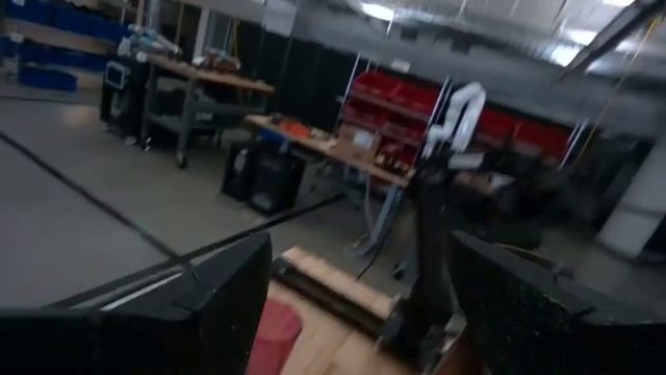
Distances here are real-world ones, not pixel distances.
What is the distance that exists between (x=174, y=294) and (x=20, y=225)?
2.644 meters

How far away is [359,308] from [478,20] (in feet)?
14.830

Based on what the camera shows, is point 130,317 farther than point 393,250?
No

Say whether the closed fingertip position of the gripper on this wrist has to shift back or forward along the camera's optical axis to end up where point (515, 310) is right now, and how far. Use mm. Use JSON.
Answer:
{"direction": "back", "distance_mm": 36}

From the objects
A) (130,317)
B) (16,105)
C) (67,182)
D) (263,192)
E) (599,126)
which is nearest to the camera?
(130,317)

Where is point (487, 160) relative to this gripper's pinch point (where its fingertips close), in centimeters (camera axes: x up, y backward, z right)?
(7.2, -48.4, 25.9)

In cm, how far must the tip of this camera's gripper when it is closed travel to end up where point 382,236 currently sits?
323.5

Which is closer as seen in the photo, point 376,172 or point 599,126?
point 376,172

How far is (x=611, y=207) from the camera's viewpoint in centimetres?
454.5

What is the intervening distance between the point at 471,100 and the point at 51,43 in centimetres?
517.0

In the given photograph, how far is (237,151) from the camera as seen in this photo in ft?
10.735

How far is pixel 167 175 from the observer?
3.309 metres

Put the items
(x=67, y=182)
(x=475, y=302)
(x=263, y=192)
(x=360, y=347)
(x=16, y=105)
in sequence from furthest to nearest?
(x=16, y=105) > (x=263, y=192) > (x=67, y=182) > (x=360, y=347) > (x=475, y=302)

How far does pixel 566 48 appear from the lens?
4.042 metres

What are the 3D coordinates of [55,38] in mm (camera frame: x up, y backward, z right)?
(1979, -4322, -3625)

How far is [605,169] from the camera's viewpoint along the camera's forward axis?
4.310 metres

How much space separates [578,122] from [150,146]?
5.253 m

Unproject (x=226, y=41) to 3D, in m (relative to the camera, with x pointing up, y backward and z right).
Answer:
(2.131, -4.776, -1.553)

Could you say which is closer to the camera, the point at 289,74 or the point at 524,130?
the point at 524,130

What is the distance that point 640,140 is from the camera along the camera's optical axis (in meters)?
4.163

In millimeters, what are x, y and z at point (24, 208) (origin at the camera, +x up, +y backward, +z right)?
(-115, -2123, -1980)

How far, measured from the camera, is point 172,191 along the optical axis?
3026 mm

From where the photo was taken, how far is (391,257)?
3.158m

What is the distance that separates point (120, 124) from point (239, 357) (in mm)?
4603

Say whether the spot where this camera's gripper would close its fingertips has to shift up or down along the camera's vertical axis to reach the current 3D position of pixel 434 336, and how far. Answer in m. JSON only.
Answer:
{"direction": "down", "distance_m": 0.298}

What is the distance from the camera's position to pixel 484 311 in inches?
3.38

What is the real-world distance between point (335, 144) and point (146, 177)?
1782mm
